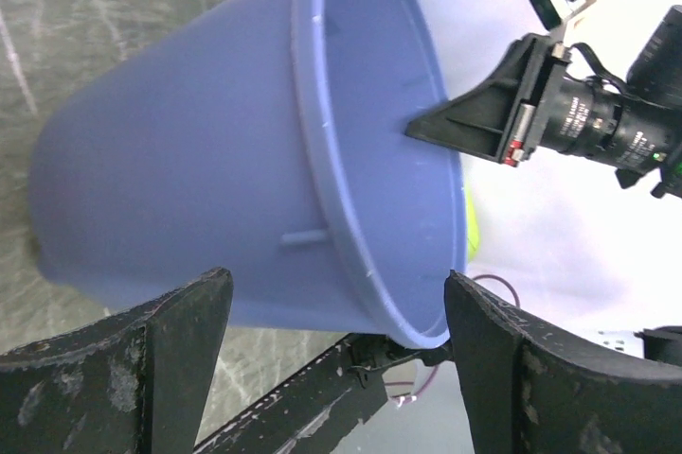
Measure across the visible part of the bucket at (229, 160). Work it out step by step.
Actual size ≈ 33.6 cm
Edges: (29, 174), (460, 174)
Size in the image = 460 − 29 = 431 px
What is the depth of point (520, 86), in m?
0.32
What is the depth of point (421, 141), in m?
0.36
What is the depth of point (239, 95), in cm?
17.3
